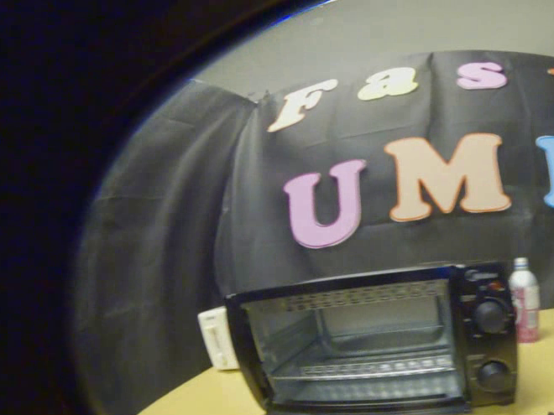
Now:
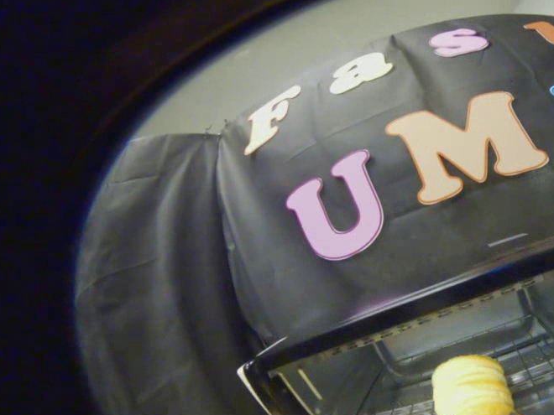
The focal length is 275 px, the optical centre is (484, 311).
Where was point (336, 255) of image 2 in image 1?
[309, 243]
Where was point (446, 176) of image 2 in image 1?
[419, 200]
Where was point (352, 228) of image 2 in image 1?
[331, 224]
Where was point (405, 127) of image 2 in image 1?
[401, 150]
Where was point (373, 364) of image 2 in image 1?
[312, 331]
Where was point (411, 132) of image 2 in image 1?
[404, 155]
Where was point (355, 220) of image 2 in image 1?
[335, 218]
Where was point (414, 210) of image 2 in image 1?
[384, 223]
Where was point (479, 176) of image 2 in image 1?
[446, 207]
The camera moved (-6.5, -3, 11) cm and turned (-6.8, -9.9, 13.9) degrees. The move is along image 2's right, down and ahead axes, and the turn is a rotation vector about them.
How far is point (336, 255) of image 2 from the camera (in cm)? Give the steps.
Match in image 1: (309, 243)
Lens distortion: too large to triangulate
Estimated depth ~ 67.5 cm
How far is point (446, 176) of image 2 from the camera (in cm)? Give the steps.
Match in image 1: (419, 200)
Lens distortion: too large to triangulate
Estimated depth ~ 59.5 cm
